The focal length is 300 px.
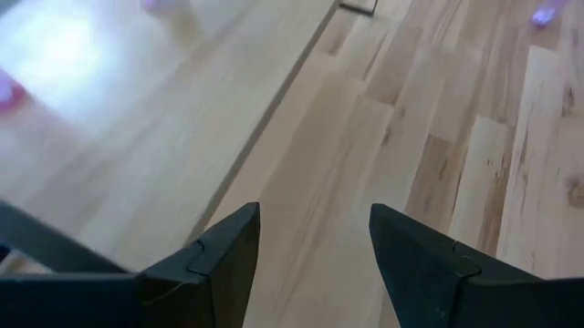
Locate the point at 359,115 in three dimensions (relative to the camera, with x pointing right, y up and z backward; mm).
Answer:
(74, 58, -336)

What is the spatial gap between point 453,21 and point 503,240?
29.8cm

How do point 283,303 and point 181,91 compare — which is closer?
point 181,91

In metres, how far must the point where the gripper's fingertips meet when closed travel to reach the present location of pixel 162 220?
0.08

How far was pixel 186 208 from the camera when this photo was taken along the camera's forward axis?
13.9cm

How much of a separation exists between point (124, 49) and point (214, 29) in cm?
5.7

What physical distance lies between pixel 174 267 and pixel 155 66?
0.15 meters

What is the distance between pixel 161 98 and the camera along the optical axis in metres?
0.17

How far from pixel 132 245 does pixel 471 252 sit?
0.13m

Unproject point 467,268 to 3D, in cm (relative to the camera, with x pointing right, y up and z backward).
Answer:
(3.6, -2.1, -6.1)

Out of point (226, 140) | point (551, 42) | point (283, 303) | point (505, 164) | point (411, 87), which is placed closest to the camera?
point (226, 140)

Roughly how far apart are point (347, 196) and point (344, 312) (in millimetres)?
105

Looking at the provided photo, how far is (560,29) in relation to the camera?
0.39m

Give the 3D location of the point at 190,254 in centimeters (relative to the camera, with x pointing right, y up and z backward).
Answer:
(-2.3, -2.0, -6.6)

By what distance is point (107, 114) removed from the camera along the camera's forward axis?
161 millimetres

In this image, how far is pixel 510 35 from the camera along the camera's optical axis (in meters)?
0.39

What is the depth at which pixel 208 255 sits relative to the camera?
0.07 m

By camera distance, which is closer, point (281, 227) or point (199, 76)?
point (199, 76)

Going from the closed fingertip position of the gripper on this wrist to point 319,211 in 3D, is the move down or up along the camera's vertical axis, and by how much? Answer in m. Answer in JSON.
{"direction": "down", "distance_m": 0.025}

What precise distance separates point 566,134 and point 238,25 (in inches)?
14.43

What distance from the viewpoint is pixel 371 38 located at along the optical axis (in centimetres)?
38.8

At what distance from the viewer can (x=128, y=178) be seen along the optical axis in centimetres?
14.5

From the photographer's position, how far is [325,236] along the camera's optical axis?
279 mm

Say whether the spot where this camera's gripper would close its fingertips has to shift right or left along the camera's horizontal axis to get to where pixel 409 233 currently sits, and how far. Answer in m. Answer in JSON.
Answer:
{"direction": "right", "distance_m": 0.021}

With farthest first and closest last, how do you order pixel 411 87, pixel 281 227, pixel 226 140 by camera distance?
pixel 411 87
pixel 281 227
pixel 226 140

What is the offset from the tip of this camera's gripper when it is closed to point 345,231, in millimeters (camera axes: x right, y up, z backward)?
(39, -43, -172)

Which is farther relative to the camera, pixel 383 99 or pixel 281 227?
pixel 383 99
